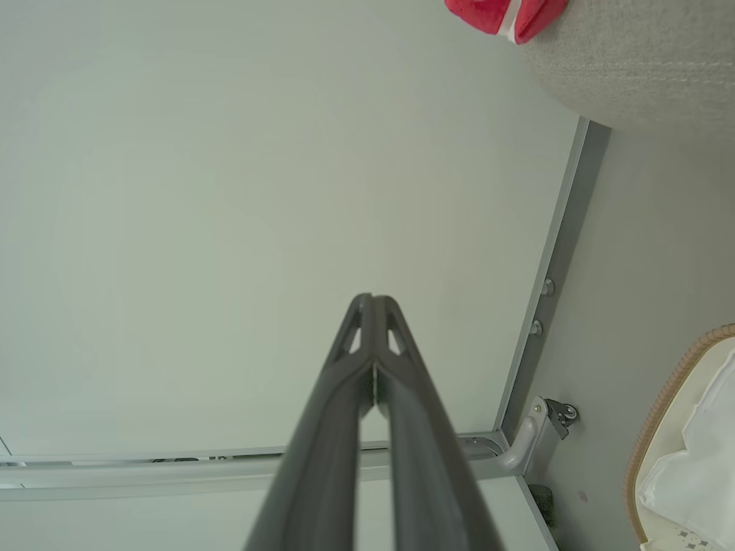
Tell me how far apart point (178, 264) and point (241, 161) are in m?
0.221

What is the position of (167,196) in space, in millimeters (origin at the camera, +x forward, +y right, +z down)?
(604, -327, -130)

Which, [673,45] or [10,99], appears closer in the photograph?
[673,45]

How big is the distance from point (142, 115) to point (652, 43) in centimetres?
61.5

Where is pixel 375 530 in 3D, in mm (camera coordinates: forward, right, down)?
(705, 16, 485)

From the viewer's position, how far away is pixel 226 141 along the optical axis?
1.906ft

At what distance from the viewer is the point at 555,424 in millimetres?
735

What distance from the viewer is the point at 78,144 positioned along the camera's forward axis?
1.803 ft

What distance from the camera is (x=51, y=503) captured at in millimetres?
716

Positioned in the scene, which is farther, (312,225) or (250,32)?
(312,225)

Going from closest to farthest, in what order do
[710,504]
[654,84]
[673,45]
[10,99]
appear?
[673,45], [654,84], [710,504], [10,99]

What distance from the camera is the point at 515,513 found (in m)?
0.748

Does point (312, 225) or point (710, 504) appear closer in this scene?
point (710, 504)

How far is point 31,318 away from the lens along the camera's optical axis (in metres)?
0.669

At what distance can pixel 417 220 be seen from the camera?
2.213ft

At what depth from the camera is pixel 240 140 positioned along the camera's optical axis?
0.584m

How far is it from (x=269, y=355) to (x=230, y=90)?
1.620 feet

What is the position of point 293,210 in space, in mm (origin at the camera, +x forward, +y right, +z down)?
(644, -127, -111)

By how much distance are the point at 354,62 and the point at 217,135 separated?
0.777 feet

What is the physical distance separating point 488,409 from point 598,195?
54.4 centimetres

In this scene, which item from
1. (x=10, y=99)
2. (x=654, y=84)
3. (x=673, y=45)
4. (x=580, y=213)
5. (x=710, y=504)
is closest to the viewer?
(x=673, y=45)

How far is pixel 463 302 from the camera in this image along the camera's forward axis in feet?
2.513

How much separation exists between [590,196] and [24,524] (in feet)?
4.103
